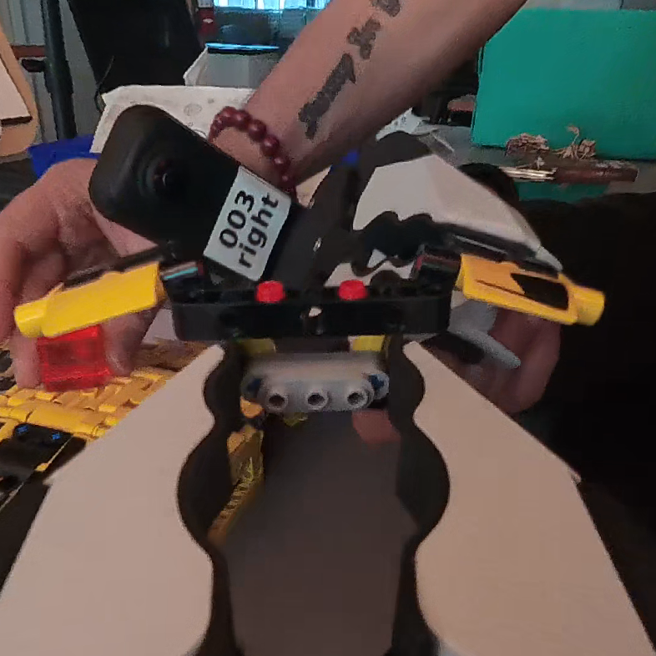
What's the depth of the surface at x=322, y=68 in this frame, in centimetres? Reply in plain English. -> The surface at x=322, y=68 appears at a camera distance of 36.8 centimetres.
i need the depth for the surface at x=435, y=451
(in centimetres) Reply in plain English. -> The depth of the surface at x=435, y=451 is 10.0 centimetres.
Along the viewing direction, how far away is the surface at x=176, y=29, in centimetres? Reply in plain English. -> Seen from the camera, the surface at x=176, y=29 lies at a depth of 171.1 centimetres.
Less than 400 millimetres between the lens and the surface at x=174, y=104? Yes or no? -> No.
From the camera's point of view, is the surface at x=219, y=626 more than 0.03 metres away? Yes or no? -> Yes.
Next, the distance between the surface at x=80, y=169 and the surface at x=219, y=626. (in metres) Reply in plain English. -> The segment joining the surface at x=80, y=169 and the surface at x=219, y=626 has a length of 0.255 metres.
